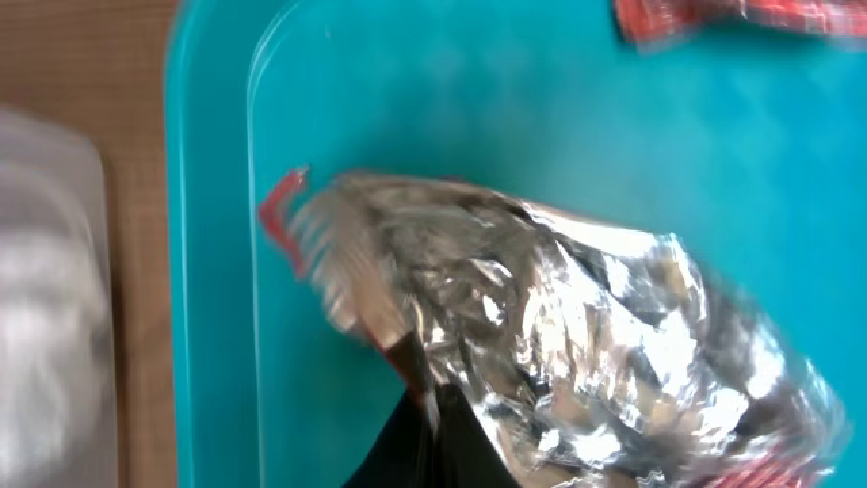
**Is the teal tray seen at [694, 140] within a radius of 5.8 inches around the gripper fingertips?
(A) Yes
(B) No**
(A) Yes

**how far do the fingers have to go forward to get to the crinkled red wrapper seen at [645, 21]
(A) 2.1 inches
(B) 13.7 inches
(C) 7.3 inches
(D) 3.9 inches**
(A) 2.1 inches

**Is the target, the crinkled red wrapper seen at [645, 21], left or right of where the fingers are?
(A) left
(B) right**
(B) right

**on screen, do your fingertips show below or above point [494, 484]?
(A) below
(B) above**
(B) above

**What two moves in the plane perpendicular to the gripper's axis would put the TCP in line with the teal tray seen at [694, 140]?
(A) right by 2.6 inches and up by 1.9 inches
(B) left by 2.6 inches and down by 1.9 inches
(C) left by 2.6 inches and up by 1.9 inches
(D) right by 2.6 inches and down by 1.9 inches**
(A) right by 2.6 inches and up by 1.9 inches

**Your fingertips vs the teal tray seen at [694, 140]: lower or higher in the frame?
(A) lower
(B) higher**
(A) lower

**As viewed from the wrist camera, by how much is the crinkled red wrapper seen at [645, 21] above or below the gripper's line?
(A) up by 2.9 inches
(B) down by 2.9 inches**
(A) up by 2.9 inches

